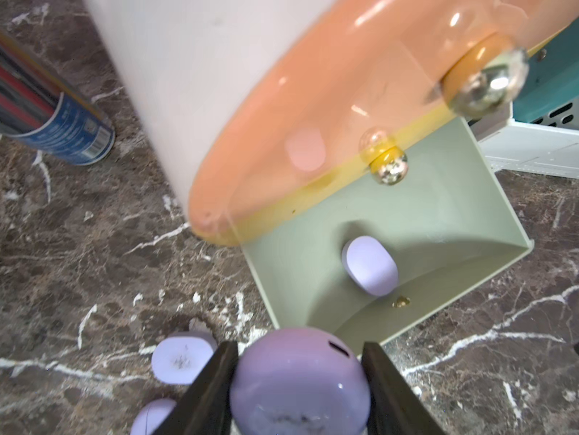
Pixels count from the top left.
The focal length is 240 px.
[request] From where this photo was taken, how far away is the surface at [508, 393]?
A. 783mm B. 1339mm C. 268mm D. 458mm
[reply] C. 268mm
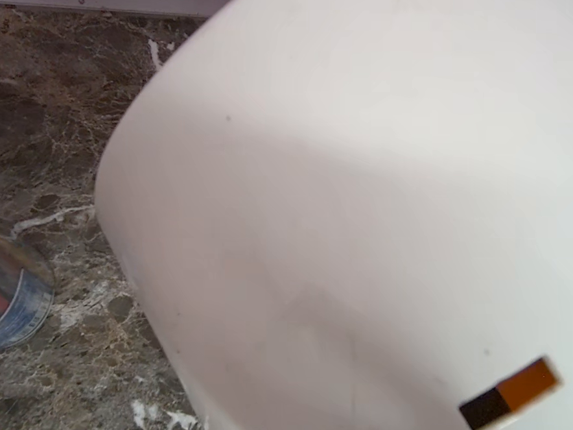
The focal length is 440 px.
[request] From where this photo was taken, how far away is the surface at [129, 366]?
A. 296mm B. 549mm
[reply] A. 296mm
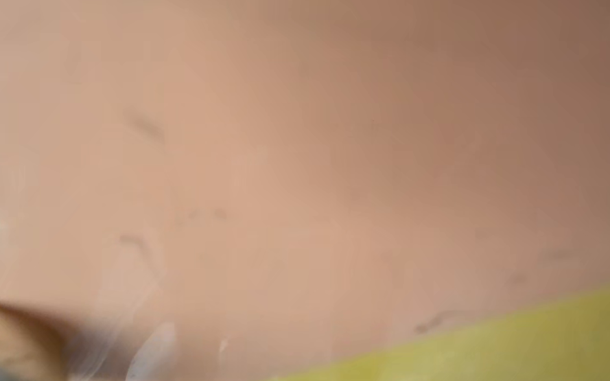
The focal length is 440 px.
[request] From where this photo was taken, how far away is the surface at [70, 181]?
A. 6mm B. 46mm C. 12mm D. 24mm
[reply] B. 46mm
